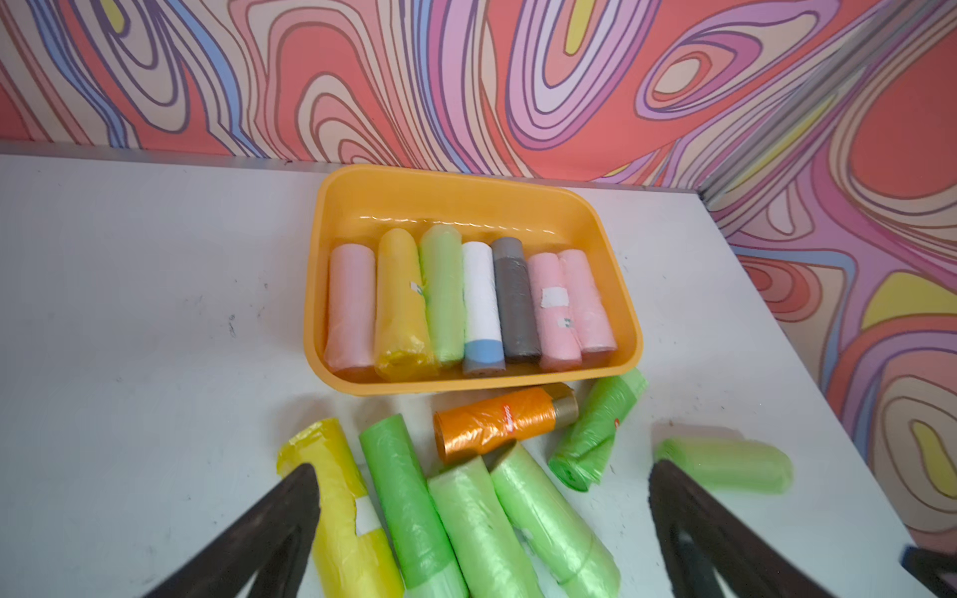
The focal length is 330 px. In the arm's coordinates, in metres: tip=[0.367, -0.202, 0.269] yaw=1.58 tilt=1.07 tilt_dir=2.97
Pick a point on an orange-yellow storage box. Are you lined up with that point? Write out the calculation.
Orange-yellow storage box: at (440, 202)
Going straight down, the gripper lands at: (397, 510)
Offset right in the picture ≈ 0.011 m
Offset up in the picture ≈ 0.319 m
Picture right, in the arm's axes = (cos(yaw), sin(yaw)) = (cos(1.58), sin(1.58)) = (-0.009, 1.000)
Picture up, in the arm's axes = (-sin(yaw), cos(yaw)) = (-1.000, -0.009)
Move = offset right × picture right + offset up × picture up = 0.011 × (-0.009, 1.000) + 0.319 × (-1.000, -0.009) = (-0.319, 0.008) m
New position = tip + move = (0.367, -0.202) + (-0.319, 0.008) = (0.048, -0.194) m
Distance to move = √((-0.319)² + 0.008²) = 0.319 m
Lined up (within 0.02 m)? 0.319 ≥ 0.02, so no
